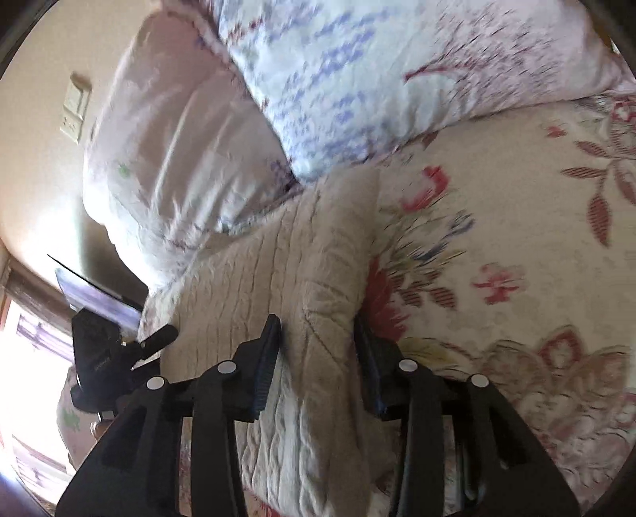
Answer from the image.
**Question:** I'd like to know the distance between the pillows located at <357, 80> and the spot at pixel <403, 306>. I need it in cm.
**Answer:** 16 cm

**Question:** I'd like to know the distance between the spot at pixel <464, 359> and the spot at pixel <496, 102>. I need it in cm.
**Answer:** 18 cm

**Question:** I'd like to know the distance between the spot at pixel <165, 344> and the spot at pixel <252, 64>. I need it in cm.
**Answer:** 28 cm

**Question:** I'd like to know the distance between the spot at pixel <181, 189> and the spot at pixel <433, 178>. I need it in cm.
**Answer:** 29 cm

